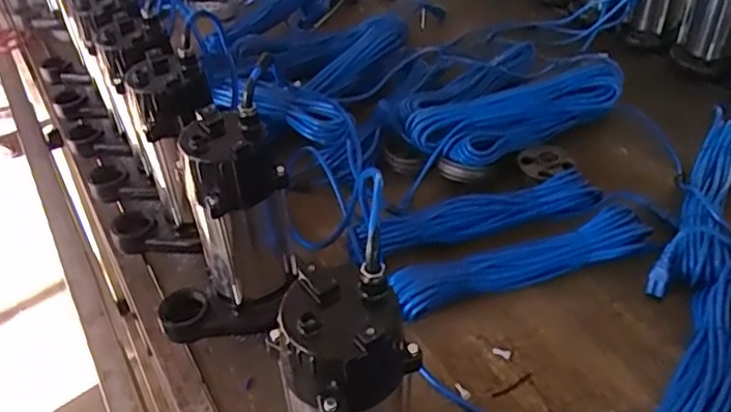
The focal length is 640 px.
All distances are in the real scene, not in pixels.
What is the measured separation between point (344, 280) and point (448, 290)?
331 millimetres

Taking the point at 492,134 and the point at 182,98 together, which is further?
the point at 492,134

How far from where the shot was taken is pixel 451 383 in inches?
28.20

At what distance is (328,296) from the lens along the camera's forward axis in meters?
0.466

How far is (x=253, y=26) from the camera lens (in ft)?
4.416

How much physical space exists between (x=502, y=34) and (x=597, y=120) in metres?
0.396

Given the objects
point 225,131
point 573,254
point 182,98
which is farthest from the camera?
point 573,254

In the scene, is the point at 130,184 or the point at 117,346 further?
the point at 130,184

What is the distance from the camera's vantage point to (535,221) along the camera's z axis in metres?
0.889

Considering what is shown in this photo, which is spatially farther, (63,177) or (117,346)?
(63,177)

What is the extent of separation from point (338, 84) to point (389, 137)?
165mm

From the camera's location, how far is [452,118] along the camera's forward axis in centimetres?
98.1

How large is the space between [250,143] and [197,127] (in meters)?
0.059

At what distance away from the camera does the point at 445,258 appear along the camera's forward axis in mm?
826

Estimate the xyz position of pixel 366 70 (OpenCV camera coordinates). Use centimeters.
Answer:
(0.1, -24.1, 114.5)

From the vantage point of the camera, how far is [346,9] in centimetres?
152.4

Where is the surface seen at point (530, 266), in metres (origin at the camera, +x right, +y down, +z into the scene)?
(0.211, 0.077, 0.819)

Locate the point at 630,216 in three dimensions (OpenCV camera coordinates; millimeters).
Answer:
(345, 14, 837)

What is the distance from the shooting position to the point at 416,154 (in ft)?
3.398

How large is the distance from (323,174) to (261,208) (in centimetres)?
33.5

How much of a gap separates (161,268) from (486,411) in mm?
484

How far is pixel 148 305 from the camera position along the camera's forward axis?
921 millimetres

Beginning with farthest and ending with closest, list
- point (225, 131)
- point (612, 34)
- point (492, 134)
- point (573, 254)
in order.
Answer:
point (612, 34)
point (492, 134)
point (573, 254)
point (225, 131)
